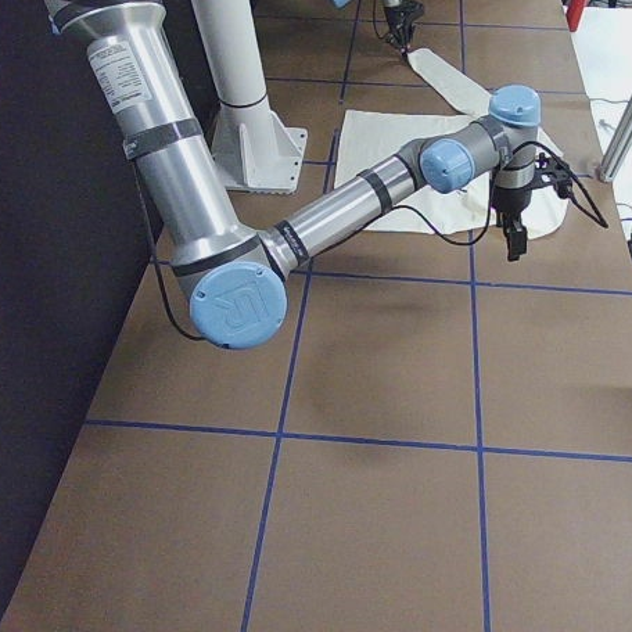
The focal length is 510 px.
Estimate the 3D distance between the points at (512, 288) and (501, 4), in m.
1.394
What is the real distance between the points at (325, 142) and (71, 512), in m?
1.114
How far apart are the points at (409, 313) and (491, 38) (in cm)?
124.7
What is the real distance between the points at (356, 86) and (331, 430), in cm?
116.9
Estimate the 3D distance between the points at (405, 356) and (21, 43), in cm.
89.2
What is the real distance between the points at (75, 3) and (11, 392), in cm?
67.5
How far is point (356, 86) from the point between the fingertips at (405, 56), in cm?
22.8
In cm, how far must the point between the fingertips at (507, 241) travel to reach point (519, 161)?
23.3
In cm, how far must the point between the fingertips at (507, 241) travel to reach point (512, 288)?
24.9
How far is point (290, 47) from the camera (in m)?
1.829
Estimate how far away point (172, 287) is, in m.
1.224
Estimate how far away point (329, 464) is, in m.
0.986
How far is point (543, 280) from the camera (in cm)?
124.2
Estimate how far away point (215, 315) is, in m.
0.617
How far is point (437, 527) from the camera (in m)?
0.924
